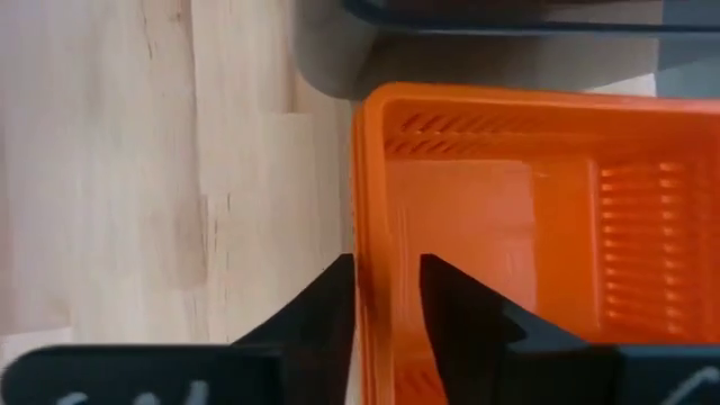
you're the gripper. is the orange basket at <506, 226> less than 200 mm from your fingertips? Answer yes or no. yes
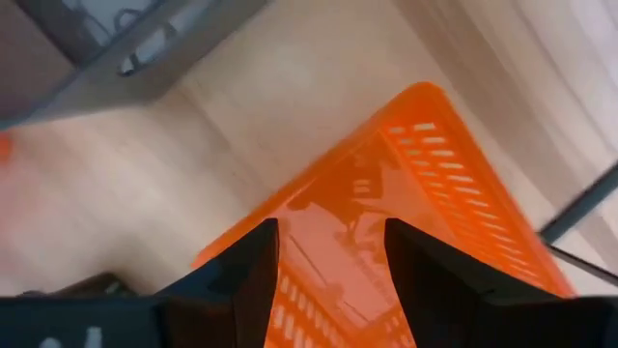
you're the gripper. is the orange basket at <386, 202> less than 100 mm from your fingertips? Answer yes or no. yes
